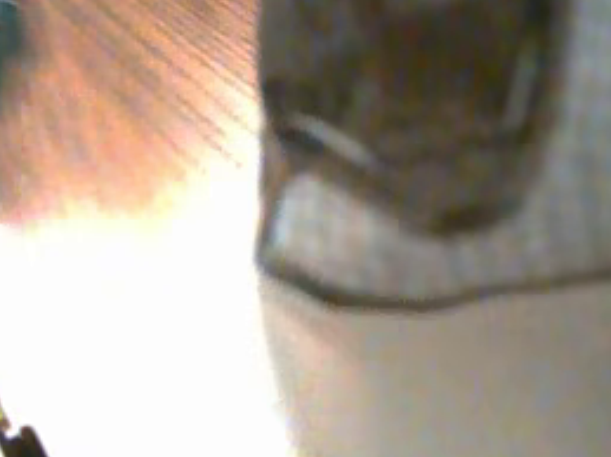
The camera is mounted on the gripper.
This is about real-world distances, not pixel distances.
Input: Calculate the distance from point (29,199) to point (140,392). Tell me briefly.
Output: It comes to 11.3 centimetres.
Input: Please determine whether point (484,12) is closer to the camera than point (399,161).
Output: Yes
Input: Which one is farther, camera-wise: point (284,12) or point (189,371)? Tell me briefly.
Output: point (189,371)
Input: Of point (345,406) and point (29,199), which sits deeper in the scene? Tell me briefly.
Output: My answer is point (29,199).
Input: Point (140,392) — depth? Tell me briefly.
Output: The depth is 28.3 centimetres.
